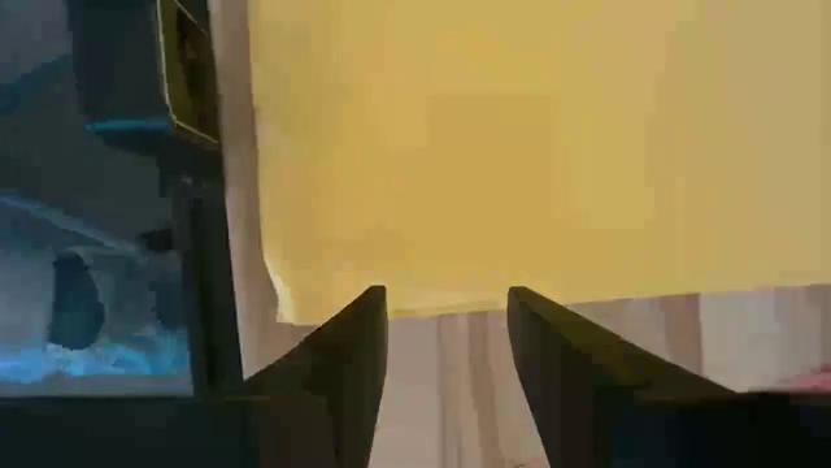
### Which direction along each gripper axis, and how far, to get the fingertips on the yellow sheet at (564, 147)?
Right 6.1 cm, then up 2.4 cm, then forward 11.1 cm.

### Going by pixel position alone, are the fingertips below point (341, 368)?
No.

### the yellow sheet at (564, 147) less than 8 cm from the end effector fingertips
No.

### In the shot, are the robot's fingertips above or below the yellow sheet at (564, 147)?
Below.

